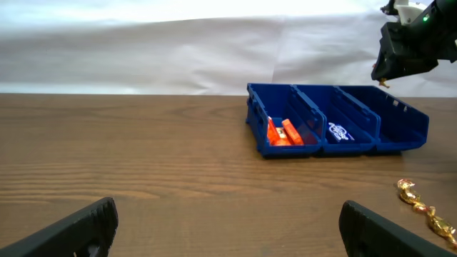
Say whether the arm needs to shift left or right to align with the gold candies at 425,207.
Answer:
right
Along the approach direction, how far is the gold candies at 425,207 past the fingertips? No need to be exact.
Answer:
184 millimetres
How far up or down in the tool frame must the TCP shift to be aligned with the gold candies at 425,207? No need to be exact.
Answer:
166 millimetres down
